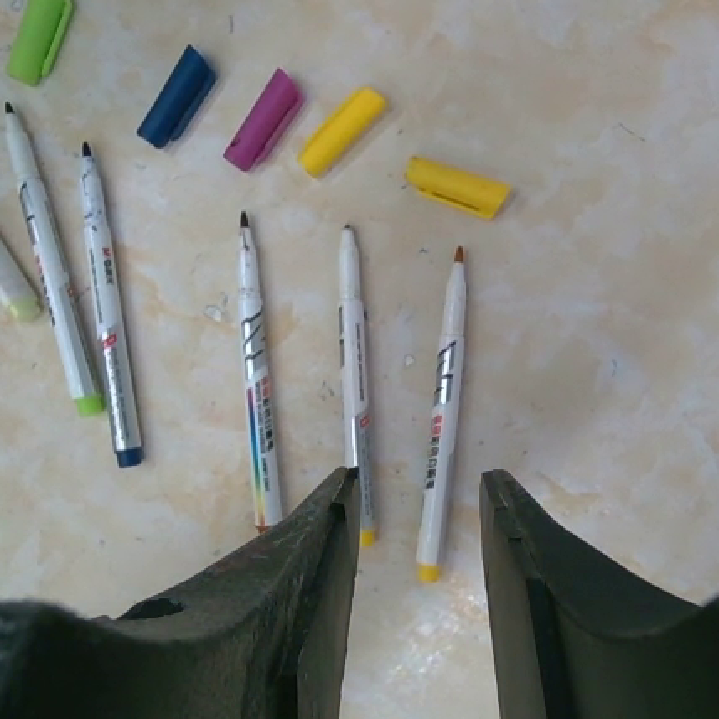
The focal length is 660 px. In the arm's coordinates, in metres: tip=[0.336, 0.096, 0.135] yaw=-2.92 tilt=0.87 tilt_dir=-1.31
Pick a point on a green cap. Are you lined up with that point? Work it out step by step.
Green cap: pixel (31, 46)
Going straight down, the gripper lands at: (436, 441)
Gap right in the picture ≈ -0.167 m
Gap up in the picture ≈ 0.159 m
Picture right, in the arm's axes = (cos(yaw), sin(yaw)) = (cos(-2.92), sin(-2.92)) = (-0.976, -0.220)
Picture up, in the arm's axes = (-sin(yaw), cos(yaw)) = (0.220, -0.976)
Move = gap right · picture right + gap up · picture up = -0.167 · (-0.976, -0.220) + 0.159 · (0.220, -0.976) = (0.198, -0.118) m
New position = tip + move = (0.336, 0.096) + (0.198, -0.118) = (0.534, -0.022) m
Distance to move = √(0.198² + (-0.118)²) = 0.230 m
Lined up (within 0.02 m)? 0.230 ≥ 0.02, so no
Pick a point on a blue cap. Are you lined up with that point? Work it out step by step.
Blue cap: pixel (188, 87)
Going straight down, the gripper lands at: (436, 441)
Gap right in the picture ≈ -0.102 m
Gap up in the picture ≈ 0.141 m
Picture right, in the arm's axes = (cos(yaw), sin(yaw)) = (cos(-2.92), sin(-2.92)) = (-0.976, -0.220)
Picture up, in the arm's axes = (-sin(yaw), cos(yaw)) = (0.220, -0.976)
Move = gap right · picture right + gap up · picture up = -0.102 · (-0.976, -0.220) + 0.141 · (0.220, -0.976) = (0.131, -0.115) m
New position = tip + move = (0.336, 0.096) + (0.131, -0.115) = (0.467, -0.019) m
Distance to move = √(0.131² + (-0.115)²) = 0.174 m
Lined up (within 0.02 m)? 0.174 ≥ 0.02, so no
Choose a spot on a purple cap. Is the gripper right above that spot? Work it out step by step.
Purple cap: pixel (280, 99)
Going straight down, the gripper lands at: (436, 441)
Gap right in the picture ≈ -0.064 m
Gap up in the picture ≈ 0.135 m
Picture right, in the arm's axes = (cos(yaw), sin(yaw)) = (cos(-2.92), sin(-2.92)) = (-0.976, -0.220)
Picture up, in the arm's axes = (-sin(yaw), cos(yaw)) = (0.220, -0.976)
Move = gap right · picture right + gap up · picture up = -0.064 · (-0.976, -0.220) + 0.135 · (0.220, -0.976) = (0.092, -0.118) m
New position = tip + move = (0.336, 0.096) + (0.092, -0.118) = (0.428, -0.022) m
Distance to move = √(0.092² + (-0.118)²) = 0.150 m
Lined up (within 0.02 m)? 0.150 ≥ 0.02, so no
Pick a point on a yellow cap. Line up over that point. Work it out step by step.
Yellow cap: pixel (466, 191)
Going straight down, the gripper lands at: (436, 441)
Gap right in the picture ≈ 0.011 m
Gap up in the picture ≈ 0.098 m
Picture right, in the arm's axes = (cos(yaw), sin(yaw)) = (cos(-2.92), sin(-2.92)) = (-0.976, -0.220)
Picture up, in the arm's axes = (-sin(yaw), cos(yaw)) = (0.220, -0.976)
Move = gap right · picture right + gap up · picture up = 0.011 · (-0.976, -0.220) + 0.098 · (0.220, -0.976) = (0.011, -0.098) m
New position = tip + move = (0.336, 0.096) + (0.011, -0.098) = (0.347, -0.002) m
Distance to move = √(0.011² + (-0.098)²) = 0.099 m
Lined up before moving (within 0.02 m)? 0.099 ≥ 0.02, so no
